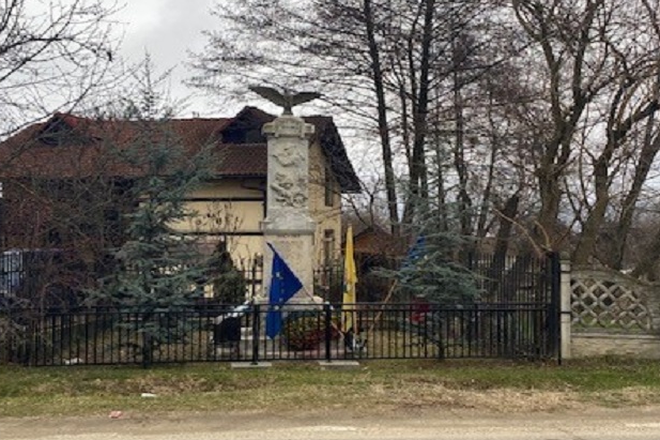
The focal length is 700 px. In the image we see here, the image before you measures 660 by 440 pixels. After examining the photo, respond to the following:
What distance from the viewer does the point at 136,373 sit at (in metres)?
8.85

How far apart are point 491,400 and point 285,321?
365cm

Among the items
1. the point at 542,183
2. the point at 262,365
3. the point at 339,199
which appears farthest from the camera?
the point at 339,199

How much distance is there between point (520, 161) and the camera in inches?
570

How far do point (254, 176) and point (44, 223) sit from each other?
13247 mm

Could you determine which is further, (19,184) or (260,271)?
(260,271)

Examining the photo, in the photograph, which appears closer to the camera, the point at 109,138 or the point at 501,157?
the point at 109,138

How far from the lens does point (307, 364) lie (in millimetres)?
9569

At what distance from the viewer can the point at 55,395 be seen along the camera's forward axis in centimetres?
776

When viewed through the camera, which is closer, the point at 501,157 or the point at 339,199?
the point at 501,157

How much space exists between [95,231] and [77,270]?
0.69 metres

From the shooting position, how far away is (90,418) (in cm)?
679

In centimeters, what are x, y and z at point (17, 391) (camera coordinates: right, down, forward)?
(-356, 195, 785)

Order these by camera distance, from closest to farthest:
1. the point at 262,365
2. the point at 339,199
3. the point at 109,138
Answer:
the point at 262,365
the point at 109,138
the point at 339,199

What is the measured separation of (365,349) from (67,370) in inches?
163

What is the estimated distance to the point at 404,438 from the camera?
19.6ft

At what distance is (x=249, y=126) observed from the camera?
83.3 ft

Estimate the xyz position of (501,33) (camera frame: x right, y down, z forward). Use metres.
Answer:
(3.84, -4.19, 16.15)

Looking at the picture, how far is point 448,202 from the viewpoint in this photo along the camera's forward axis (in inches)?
486

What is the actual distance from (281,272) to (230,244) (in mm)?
9361

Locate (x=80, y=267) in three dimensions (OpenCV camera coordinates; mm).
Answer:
(-3768, 711, 10469)

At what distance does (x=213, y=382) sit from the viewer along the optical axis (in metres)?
8.41

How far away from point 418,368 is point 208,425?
147 inches
